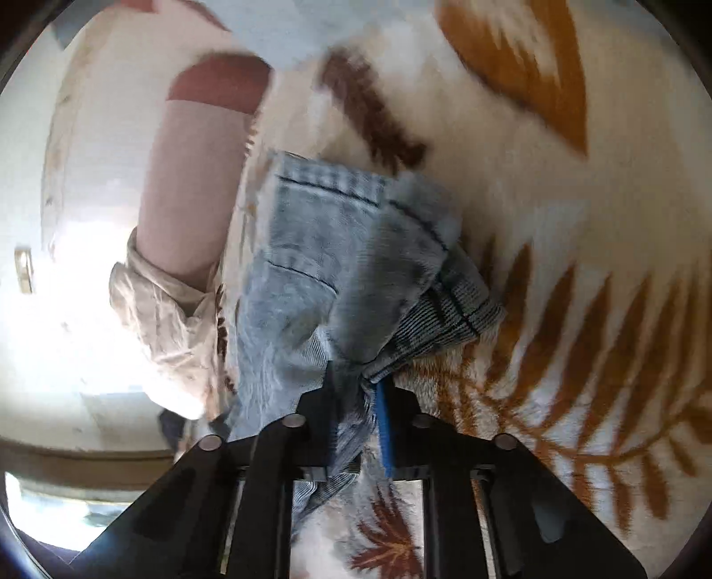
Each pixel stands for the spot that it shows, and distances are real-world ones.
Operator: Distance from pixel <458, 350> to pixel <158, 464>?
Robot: 161.3 cm
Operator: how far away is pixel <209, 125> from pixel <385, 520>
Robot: 56.2 cm
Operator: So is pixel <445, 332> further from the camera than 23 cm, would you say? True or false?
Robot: False
